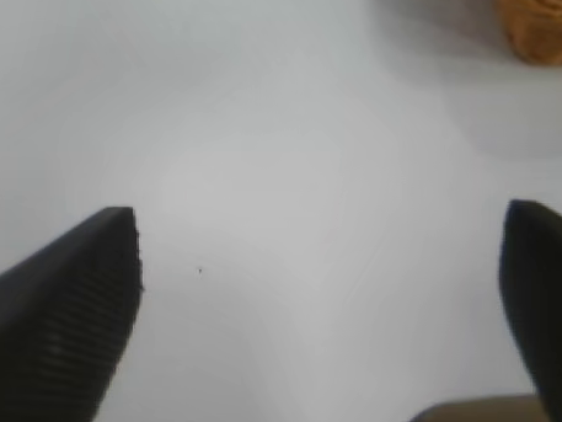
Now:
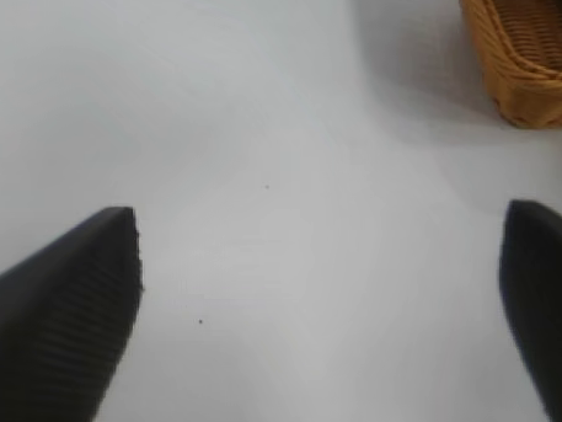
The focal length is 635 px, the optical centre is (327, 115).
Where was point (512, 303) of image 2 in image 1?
on the gripper
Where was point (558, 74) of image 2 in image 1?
out of view
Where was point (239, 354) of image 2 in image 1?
[237, 302]
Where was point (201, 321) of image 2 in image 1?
[200, 270]
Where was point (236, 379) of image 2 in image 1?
[234, 326]
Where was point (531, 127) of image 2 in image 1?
[546, 64]
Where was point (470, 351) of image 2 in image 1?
[473, 299]
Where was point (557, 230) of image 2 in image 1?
on the gripper
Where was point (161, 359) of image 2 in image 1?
[157, 306]
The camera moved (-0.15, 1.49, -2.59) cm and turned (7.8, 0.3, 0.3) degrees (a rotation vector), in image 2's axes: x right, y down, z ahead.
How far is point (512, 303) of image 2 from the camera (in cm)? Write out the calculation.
Same point in image 1: it moves with the camera, so can't triangulate
Depth ≈ 11.9 cm
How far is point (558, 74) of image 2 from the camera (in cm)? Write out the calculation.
Same point in image 1: out of view, so can't triangulate
Depth ≈ 37.8 cm
